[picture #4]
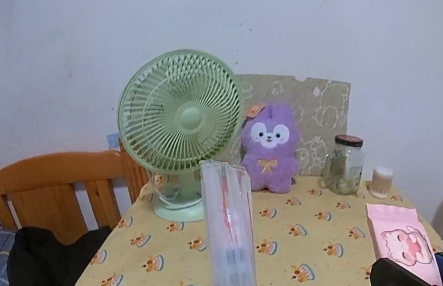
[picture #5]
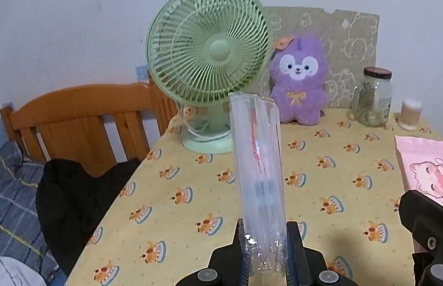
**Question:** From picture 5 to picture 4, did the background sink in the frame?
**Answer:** yes

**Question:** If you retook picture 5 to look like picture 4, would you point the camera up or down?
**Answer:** up

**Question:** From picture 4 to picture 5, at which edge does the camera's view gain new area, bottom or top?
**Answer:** bottom

